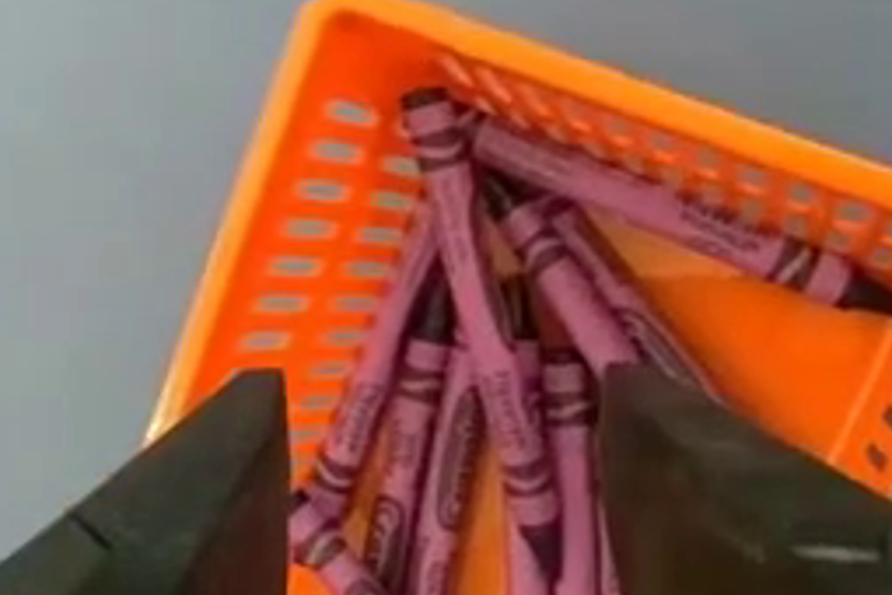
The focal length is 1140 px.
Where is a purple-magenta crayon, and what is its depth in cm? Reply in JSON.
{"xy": [439, 134], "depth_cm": 19.2}
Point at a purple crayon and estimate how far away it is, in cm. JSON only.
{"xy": [526, 155], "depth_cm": 19.8}
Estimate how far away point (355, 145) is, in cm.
19.6
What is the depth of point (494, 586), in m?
0.222
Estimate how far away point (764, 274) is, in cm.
19.2
